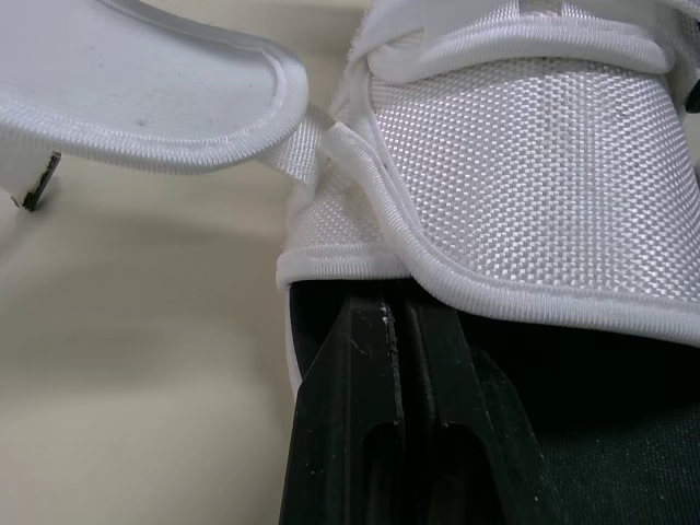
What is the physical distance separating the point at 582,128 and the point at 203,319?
10.6cm

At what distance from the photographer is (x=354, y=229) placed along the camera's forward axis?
8.8 cm

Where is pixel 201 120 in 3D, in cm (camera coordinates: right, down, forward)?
(-3.2, -3.0, 9.0)

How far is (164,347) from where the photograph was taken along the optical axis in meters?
0.121

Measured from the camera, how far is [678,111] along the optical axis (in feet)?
0.322

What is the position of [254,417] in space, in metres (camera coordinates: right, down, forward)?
(-0.024, 0.038, 0.107)

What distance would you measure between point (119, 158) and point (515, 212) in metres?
0.073

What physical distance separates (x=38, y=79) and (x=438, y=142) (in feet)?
0.259

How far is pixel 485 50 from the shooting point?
0.085m

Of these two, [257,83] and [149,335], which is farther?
[149,335]

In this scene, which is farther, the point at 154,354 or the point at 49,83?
the point at 154,354

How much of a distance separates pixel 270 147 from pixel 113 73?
0.037m

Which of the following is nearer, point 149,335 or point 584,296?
point 584,296

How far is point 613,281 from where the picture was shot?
0.067 meters

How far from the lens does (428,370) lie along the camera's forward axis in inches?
2.43

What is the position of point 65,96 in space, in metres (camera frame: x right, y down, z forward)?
(-0.056, -0.033, 0.084)

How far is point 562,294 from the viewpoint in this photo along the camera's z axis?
67 mm

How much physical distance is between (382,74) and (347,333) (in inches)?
2.41

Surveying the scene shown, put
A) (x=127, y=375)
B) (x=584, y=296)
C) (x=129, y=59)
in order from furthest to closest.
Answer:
(x=127, y=375)
(x=129, y=59)
(x=584, y=296)

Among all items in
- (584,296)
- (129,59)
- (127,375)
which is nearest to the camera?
(584,296)

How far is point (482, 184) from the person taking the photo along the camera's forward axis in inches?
3.04

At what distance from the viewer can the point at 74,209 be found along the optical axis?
0.513ft

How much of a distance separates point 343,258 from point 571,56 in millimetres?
60
